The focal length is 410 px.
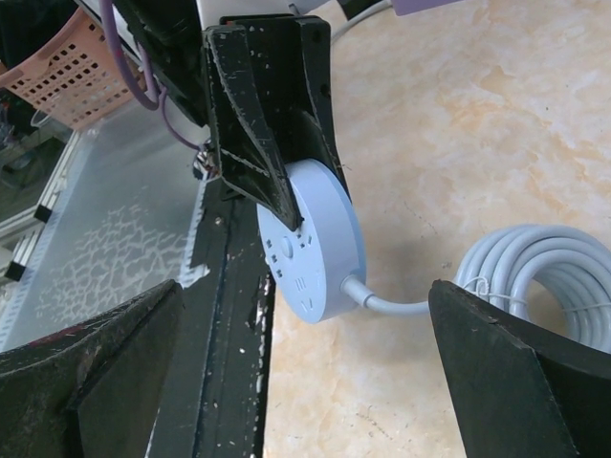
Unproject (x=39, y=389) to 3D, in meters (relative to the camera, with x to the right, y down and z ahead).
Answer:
(-0.045, 0.027, 0.071)

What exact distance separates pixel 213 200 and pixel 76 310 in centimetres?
24.2

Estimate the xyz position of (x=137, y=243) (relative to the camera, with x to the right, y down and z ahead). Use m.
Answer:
(-0.229, 0.020, 0.570)

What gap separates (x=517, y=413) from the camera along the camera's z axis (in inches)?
3.36

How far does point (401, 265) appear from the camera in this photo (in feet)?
1.133

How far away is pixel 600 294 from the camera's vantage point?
0.217 meters

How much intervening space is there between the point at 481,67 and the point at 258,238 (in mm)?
291

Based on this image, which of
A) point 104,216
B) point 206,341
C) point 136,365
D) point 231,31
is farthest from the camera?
point 104,216

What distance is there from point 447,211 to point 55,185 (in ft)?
2.631

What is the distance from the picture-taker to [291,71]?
27.2cm

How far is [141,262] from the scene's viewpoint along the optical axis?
1.777 feet

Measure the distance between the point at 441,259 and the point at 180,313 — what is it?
0.237m

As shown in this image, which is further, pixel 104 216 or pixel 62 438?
pixel 104 216

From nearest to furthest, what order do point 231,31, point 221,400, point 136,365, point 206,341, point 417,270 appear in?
point 136,365
point 231,31
point 417,270
point 221,400
point 206,341

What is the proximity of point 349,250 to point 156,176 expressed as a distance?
49.0cm

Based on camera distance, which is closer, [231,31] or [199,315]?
[231,31]

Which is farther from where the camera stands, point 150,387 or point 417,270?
point 417,270

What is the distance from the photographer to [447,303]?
0.129 m

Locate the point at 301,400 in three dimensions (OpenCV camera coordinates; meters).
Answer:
(-0.003, 0.137, 0.331)

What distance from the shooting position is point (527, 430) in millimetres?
81

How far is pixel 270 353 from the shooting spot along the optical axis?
371 mm

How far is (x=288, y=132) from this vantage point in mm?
293

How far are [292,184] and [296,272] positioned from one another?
0.060 meters
